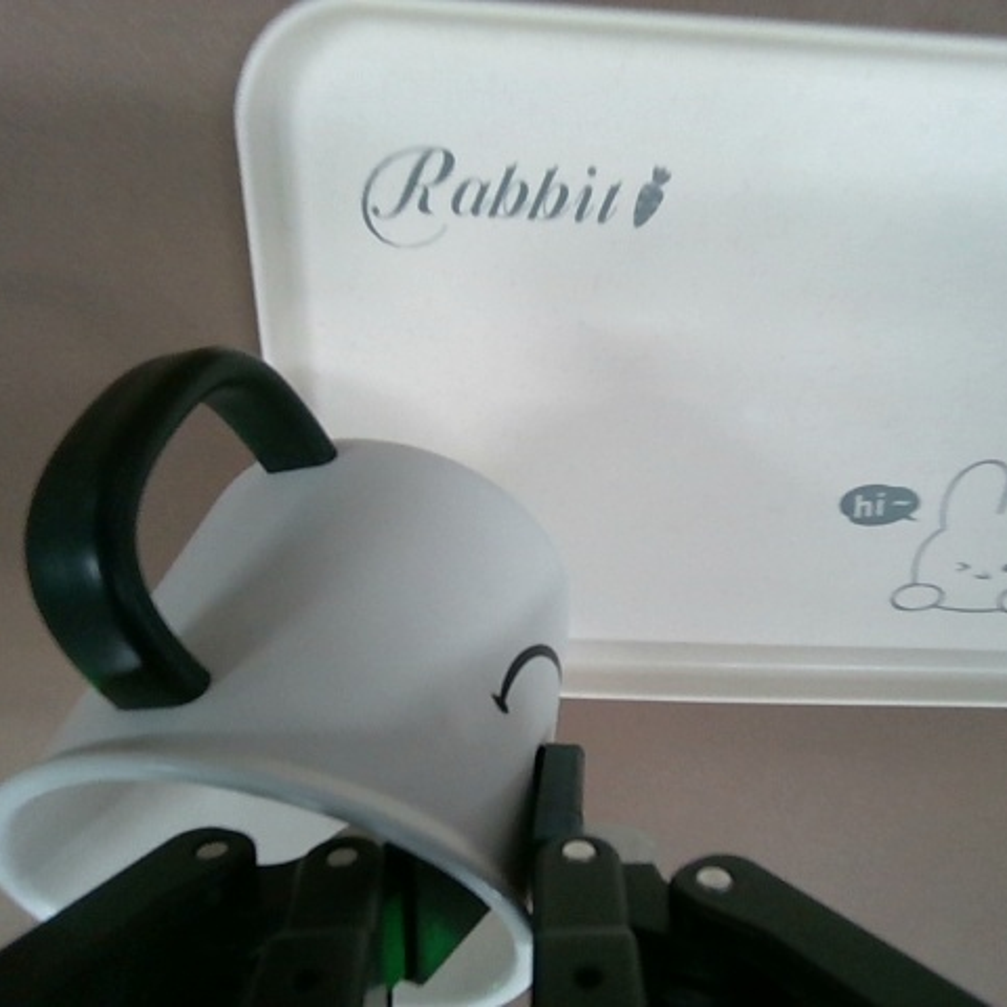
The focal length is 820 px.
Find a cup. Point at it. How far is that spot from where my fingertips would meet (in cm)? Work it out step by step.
Where the fingertips would meet: pixel (524, 819), depth ≈ 16.4 cm
Cup: pixel (338, 661), depth ≈ 13.1 cm
Ahead = object depth − fingertip depth = 13.1 − 16.4 = -3.3 cm
Right of the fingertips ≈ -2.8 cm
Down from the fingertips ≈ -3.8 cm
Straight-line distance = √(ahead² + right² + down²) = √((-3.3)² + (-2.8)² + (-3.8)²) = 5.8 cm
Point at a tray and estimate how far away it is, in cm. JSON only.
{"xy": [836, 330], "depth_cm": 25.1}
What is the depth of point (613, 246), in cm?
23.7
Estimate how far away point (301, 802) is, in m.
0.114
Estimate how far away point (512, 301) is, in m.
0.243
